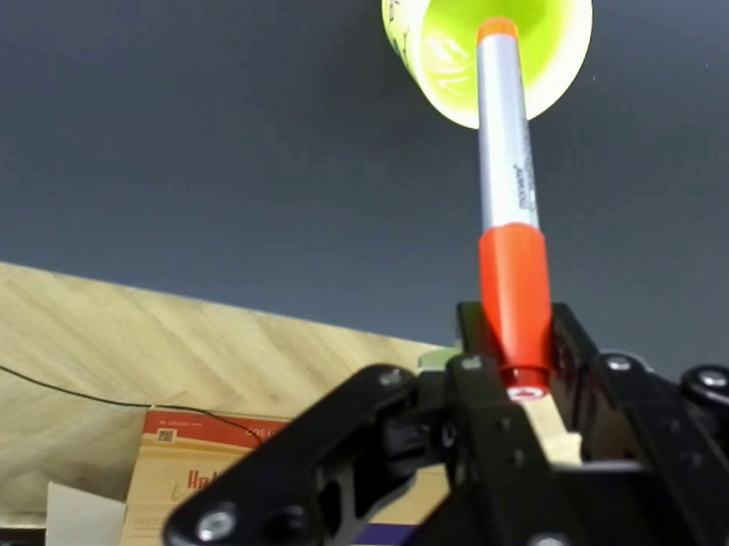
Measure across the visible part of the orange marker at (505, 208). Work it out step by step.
True span ≈ 1.7 cm
Opposite edges: (482, 211), (536, 206)
Span in the image = √((536 − 482)² + (211 − 206)²) = 54 px
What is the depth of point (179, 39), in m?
0.314
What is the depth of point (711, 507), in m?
0.076
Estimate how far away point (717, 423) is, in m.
0.116
